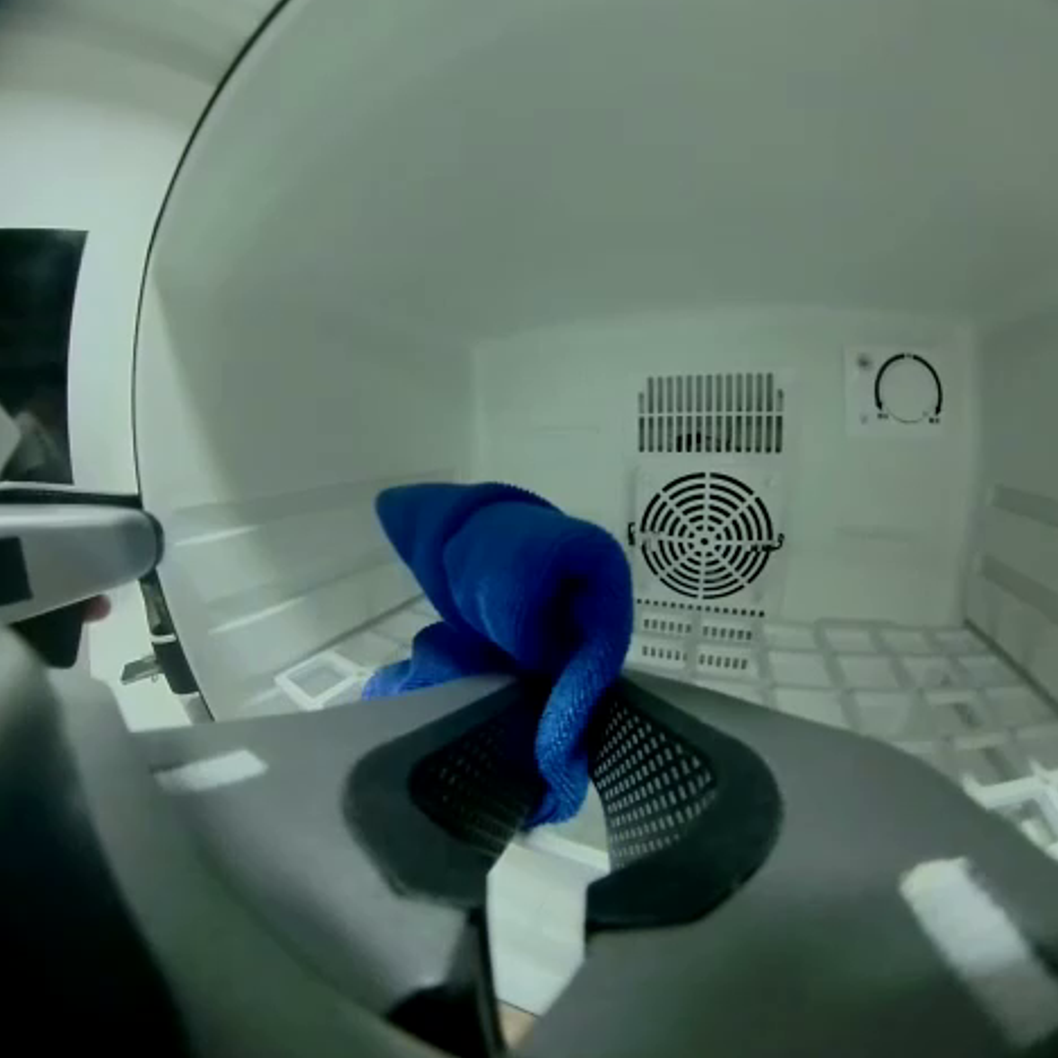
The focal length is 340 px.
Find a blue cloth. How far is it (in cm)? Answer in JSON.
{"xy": [573, 604], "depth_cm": 8.2}
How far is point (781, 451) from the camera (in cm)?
18.3
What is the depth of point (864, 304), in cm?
14.1
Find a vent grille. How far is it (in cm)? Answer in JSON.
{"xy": [688, 412], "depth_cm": 20.0}
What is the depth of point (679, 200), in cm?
9.2
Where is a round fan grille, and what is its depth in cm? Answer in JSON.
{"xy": [708, 536], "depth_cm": 19.5}
